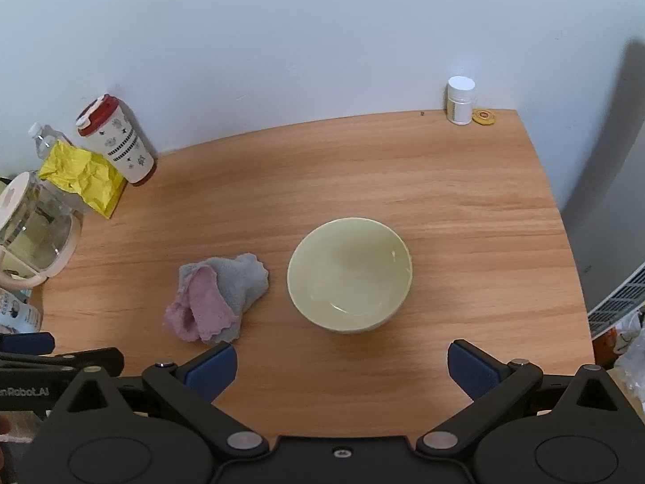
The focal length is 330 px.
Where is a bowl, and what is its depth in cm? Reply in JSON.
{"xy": [350, 273], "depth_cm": 33.4}
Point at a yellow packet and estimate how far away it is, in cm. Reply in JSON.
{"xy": [85, 172], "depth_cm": 44.3}
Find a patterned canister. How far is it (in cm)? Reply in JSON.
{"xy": [105, 126], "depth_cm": 38.7}
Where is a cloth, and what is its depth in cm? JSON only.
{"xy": [216, 289], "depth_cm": 33.6}
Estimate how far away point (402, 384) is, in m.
0.303
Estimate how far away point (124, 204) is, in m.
0.509
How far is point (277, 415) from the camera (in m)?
0.305
